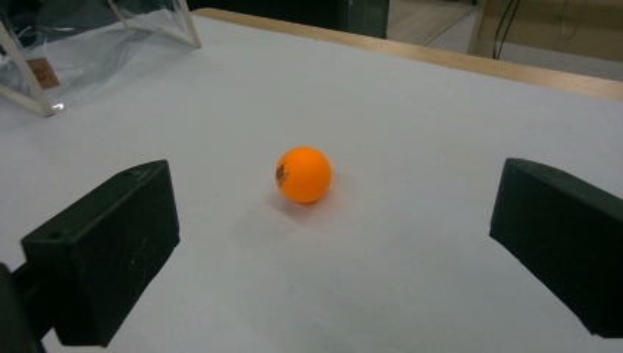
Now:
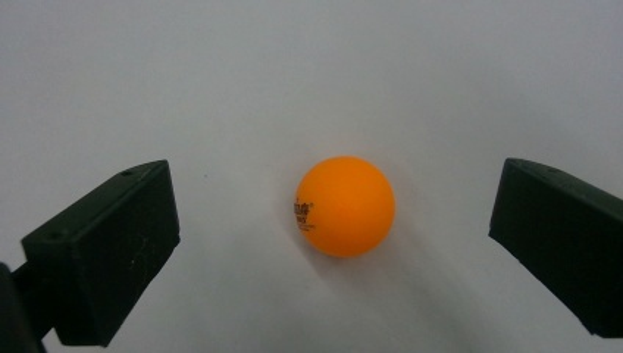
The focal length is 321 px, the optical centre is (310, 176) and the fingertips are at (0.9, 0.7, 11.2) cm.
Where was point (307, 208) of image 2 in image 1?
[283, 165]
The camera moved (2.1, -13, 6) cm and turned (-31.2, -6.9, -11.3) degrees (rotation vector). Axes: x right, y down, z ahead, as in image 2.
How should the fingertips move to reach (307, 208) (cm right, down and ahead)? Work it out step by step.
Same point in image 1: (283, 165)
Lens distortion: small
With the camera's turn undone = (283, 165) rotated by (31.2, 6.9, 11.3) degrees = (344, -35)
Disparity in y = -35 - 208 = -243 px
Pixels from centre = -35 - 176 = -211 px
Depth = (focal length × move down - pixels from centre × move ahead) / disparity = (321 × (-13) - (-211) × 6) / (-243) = (-4173 - (-1266)) / (-243) = -2907 / (-243) = 12.0 cm
Right of the camera = (x - centre x) × depth / focal length = (307 - 310) × 12.0 / 321 = -0.1 cm
Down from the camera = (y - centre y) × depth / focal length = (208 - 176) × 12.0 / 321 = 1.2 cm
From the fingertips = (right, down, depth) - fingertips = (-0.1, 1.2, 12.0) - (0.9, 0.7, 11.2) = (-1.0, 0.5, 0.8) cm
Between the fingers? yes
